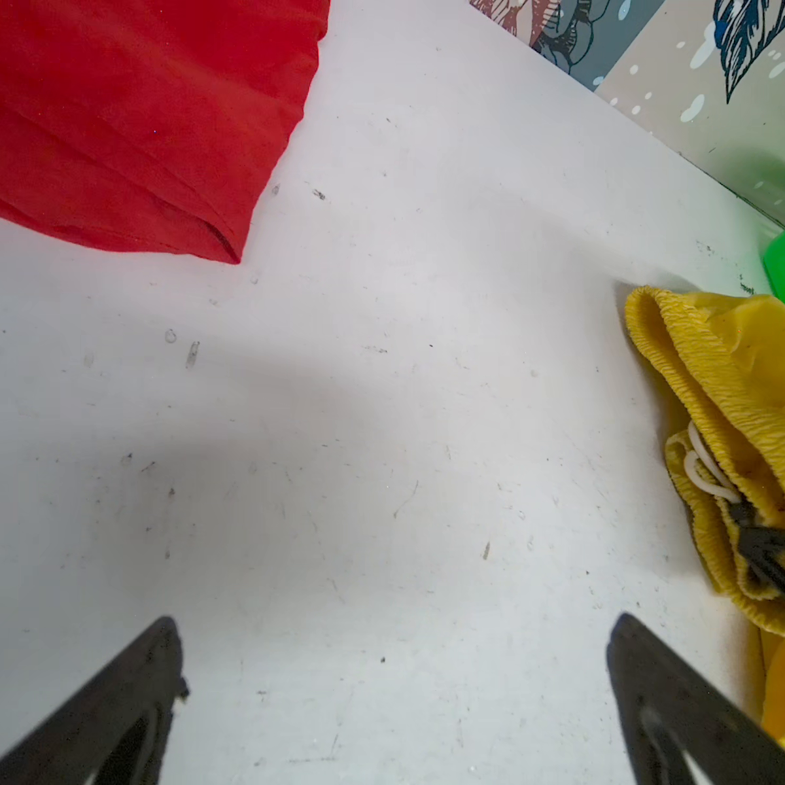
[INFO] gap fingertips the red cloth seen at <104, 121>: 0.187 metres
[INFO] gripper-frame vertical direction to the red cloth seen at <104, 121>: up
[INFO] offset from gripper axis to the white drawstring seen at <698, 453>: right 0.200 metres; down 0.078 metres
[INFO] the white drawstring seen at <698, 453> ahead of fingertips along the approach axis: 0.171 metres
